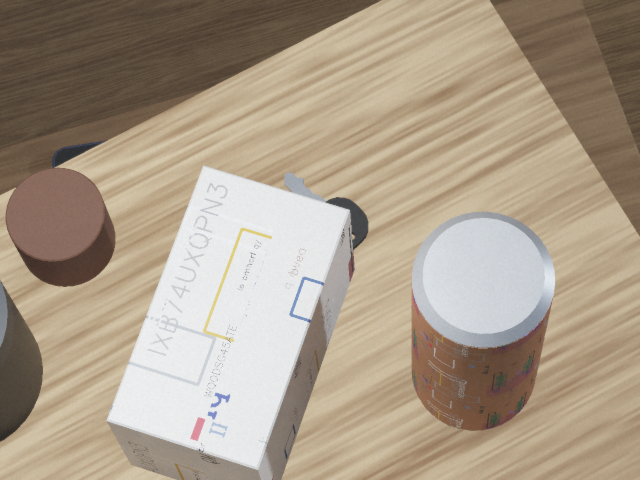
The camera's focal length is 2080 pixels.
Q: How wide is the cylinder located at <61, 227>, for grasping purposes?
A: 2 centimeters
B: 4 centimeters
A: B
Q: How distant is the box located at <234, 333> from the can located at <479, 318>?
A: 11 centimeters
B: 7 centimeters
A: A
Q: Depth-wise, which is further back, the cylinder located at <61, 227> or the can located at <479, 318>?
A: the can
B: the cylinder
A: B
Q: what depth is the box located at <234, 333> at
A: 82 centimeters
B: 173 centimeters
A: A
